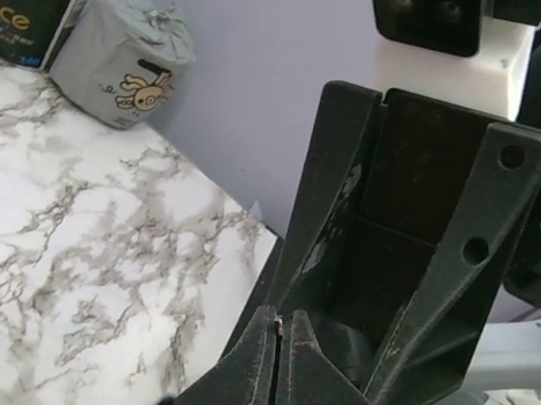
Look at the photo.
Operator: What's the camera's distance to pixel (x=178, y=197), in centimeters? Number only.
Robot: 62.3
Operator: How far away does pixel (x=84, y=390) sit from the point where this was shot, in centimeters? Number only.
Robot: 40.1
Operator: Work out which of pixel (x=64, y=401) and pixel (x=26, y=182) is closer to the camera.
Robot: pixel (x=64, y=401)
Operator: Distance of pixel (x=303, y=39) from camera < 100 centimeters? Answer yes or no.
Robot: Yes.
Operator: Which is more close to camera, pixel (x=439, y=92) or pixel (x=475, y=237)?
Robot: pixel (x=475, y=237)
Operator: Estimate the true distance between pixel (x=439, y=92) and pixel (x=26, y=182). [centimeters] Number only.
Robot: 41.1
